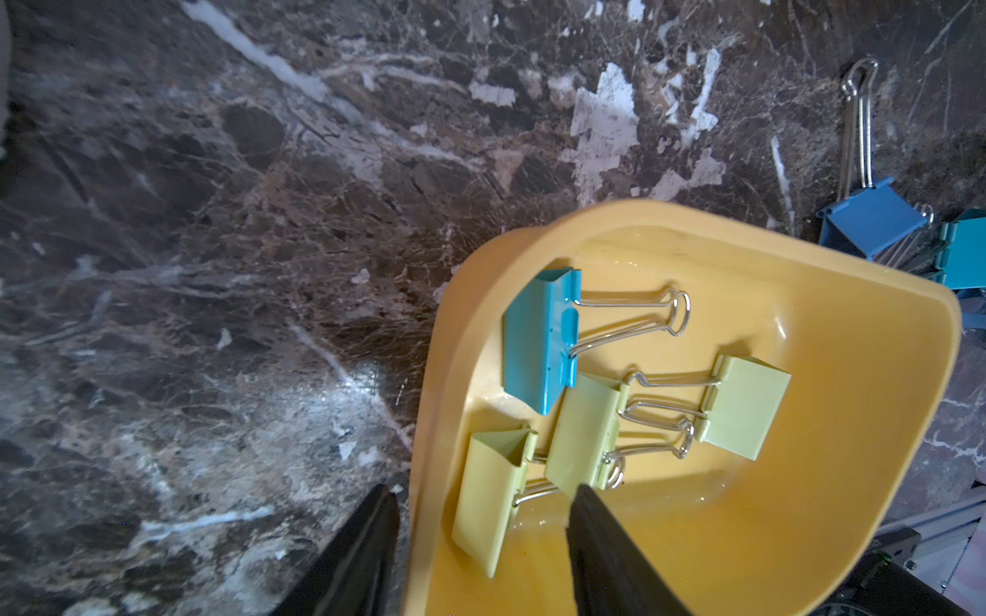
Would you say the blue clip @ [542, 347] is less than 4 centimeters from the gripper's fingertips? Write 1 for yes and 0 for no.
0
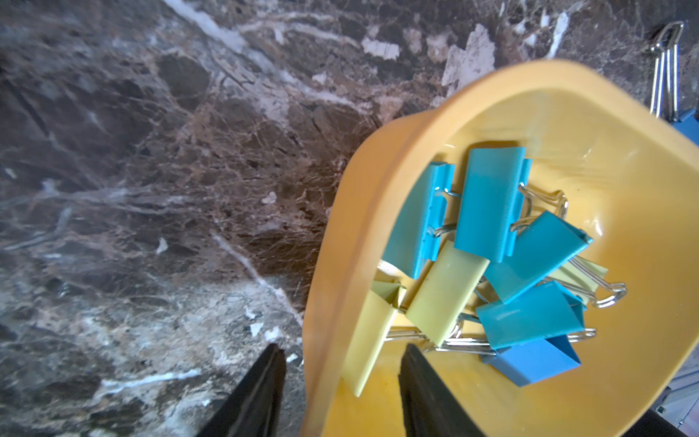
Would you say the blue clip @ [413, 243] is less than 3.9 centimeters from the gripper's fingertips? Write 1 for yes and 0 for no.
0
